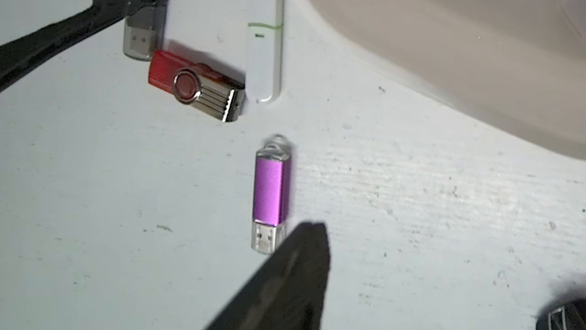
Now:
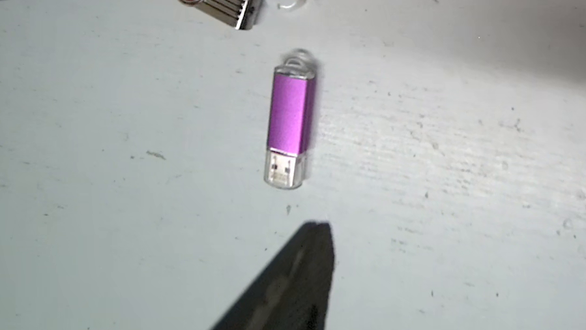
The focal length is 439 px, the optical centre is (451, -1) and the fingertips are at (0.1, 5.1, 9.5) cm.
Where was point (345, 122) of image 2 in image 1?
[316, 194]
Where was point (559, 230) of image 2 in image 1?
[495, 280]
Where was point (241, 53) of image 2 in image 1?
[230, 139]
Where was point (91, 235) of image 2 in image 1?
[112, 299]
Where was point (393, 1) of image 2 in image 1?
[349, 92]
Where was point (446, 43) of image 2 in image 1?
[393, 125]
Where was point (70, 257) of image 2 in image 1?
[96, 320]
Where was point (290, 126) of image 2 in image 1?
[270, 201]
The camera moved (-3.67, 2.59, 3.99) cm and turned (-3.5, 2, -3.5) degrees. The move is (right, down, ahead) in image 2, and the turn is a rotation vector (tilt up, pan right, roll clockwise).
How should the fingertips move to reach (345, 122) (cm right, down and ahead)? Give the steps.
In image 1: (316, 194)
Lens distortion: small
Without the rotation = (316, 194) rotated by (3.5, -2, 3.5) degrees = (292, 156)
Disparity in x = 292 − 345 = -53 px
Pixels from centre = 292 − 451 = -159 px
Depth = (focal length × move right − pixels from centre × move ahead) / disparity = (439 × (-3.67) − (-159) × 3.99) / (-53) = (-1611.13 − (-634.41)) / (-53) = -976.72 / (-53) = 18.4 cm
Right of the camera ≈ -4.4 cm
Down from the camera ≈ 4.8 cm
From the fingertips = (right, down, depth) − fingertips = (-4.4, 4.8, 18.4) − (0.1, 5.1, 9.5) = (-4.5, -0.3, 8.9) cm
Between the fingers? no
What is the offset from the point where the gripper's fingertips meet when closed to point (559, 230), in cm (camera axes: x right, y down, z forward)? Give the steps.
In image 1: (495, 280)
Lens distortion: small
Without the rotation = (495, 280) rotated by (3.5, -2, 3.5) degrees = (463, 245)
Disparity in x = 463 − 559 = -96 px
Pixels from centre = 463 − 451 = 12 px
Depth = (focal length × move right − pixels from centre × move ahead) / disparity = (439 × (-3.67) − 12 × 3.99) / (-96) = (-1611.13 − 47.88) / (-96) = -1659.01 / (-96) = 17.3 cm
Right of the camera ≈ 4.3 cm
Down from the camera ≈ 8.5 cm
From the fingertips = (right, down, depth) − fingertips = (4.3, 8.5, 17.3) − (0.1, 5.1, 9.5) = (4.2, 3.4, 7.8) cm
Between the fingers? no
